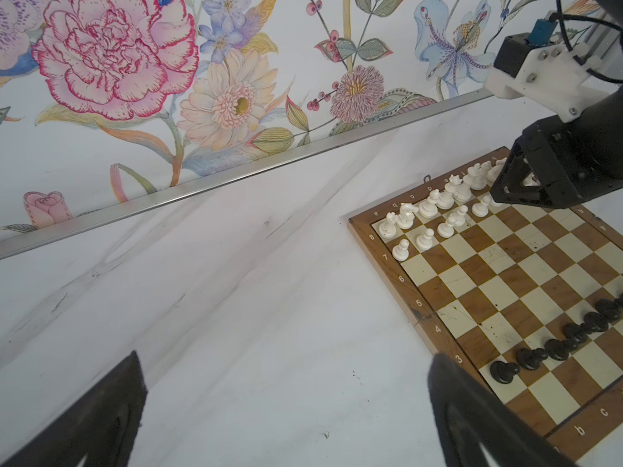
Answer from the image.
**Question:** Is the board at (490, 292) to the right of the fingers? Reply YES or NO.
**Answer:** YES.

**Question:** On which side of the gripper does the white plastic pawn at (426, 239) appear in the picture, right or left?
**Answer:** Right.

